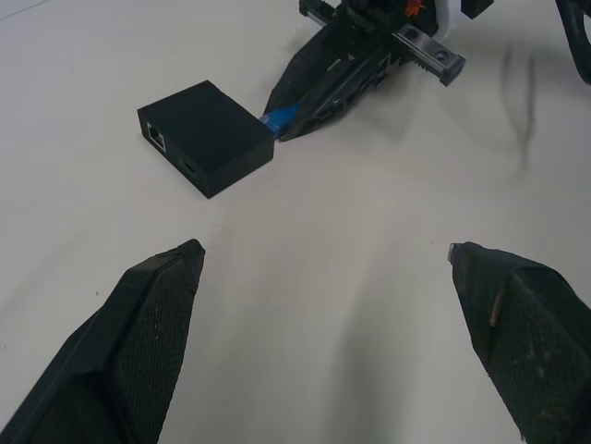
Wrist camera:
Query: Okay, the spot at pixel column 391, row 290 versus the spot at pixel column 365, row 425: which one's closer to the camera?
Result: the spot at pixel column 365, row 425
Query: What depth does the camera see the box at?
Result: 17.5 cm
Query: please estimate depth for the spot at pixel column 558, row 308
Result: 6.4 cm
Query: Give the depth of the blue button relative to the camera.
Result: not in frame
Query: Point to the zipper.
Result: not in view
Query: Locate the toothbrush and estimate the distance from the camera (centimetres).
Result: not in this picture
